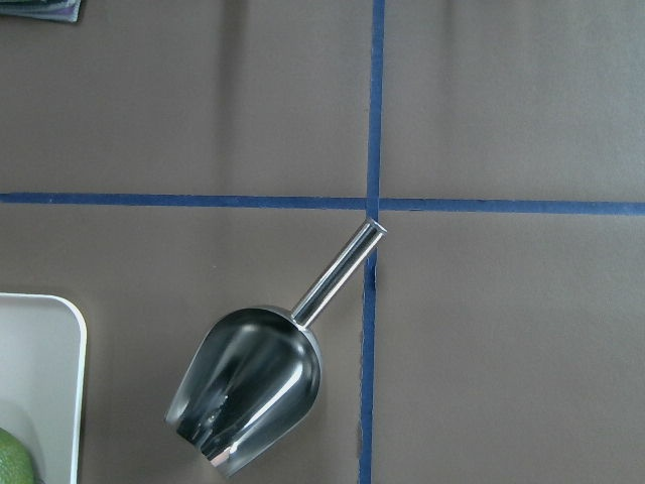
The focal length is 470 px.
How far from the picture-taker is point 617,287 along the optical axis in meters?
0.369

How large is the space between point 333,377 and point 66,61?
37.7 centimetres

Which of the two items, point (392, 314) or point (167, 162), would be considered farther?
point (167, 162)

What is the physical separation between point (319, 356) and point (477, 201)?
0.589 ft

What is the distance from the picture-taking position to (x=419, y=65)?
1.302ft

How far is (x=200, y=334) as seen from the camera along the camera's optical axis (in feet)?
1.318

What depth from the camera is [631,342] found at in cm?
36.5

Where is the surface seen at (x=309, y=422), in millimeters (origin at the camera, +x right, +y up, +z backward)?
(-11, -151, -386)

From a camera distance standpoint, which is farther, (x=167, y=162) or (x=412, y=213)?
(x=167, y=162)

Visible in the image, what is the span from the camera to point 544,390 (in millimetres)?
369

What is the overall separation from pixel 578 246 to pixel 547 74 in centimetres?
14.4

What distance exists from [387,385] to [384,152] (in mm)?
194

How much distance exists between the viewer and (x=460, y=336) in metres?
0.379

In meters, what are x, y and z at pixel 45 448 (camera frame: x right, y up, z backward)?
(-0.242, -0.181, -0.404)

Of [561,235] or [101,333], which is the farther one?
[101,333]

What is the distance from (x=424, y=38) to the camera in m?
0.398

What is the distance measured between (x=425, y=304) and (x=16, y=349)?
1.185ft

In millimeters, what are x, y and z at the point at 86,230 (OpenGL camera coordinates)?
(-213, 9, -418)

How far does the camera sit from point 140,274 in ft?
1.345

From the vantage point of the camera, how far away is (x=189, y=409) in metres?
0.369

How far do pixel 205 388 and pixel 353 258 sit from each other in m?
0.155
